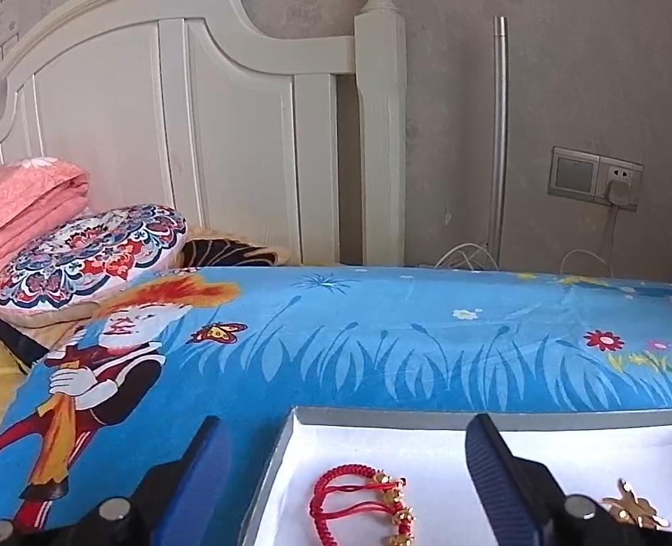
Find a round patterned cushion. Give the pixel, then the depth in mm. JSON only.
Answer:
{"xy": [92, 255], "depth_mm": 578}

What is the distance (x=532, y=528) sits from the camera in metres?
0.065

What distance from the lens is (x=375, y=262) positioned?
80.4 cm

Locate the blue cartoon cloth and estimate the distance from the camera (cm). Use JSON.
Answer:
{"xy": [385, 338], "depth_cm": 33.6}

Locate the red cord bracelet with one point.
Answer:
(366, 517)

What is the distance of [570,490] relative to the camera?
0.603 ft

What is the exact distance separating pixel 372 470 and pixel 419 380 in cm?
9.6

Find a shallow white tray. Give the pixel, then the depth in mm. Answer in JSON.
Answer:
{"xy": [518, 424], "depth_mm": 210}

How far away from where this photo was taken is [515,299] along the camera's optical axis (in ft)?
1.257

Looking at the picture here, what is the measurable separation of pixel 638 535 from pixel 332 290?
1.145 ft

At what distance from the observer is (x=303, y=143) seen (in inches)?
30.66

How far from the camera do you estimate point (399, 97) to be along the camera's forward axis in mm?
675

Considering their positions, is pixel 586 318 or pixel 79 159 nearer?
pixel 586 318

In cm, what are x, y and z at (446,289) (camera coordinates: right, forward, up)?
(10.6, 40.4, -1.5)

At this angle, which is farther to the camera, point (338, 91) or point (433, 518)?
point (338, 91)

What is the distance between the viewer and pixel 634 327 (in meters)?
0.331

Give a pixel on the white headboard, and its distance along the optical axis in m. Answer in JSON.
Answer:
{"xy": [183, 108], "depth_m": 0.836}

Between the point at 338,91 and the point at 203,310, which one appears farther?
the point at 338,91

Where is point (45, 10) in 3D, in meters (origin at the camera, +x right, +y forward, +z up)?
(-0.911, 0.934, 0.854)

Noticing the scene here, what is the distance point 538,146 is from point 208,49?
0.652 m

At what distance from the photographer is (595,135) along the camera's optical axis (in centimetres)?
62.4

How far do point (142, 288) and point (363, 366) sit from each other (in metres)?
0.268
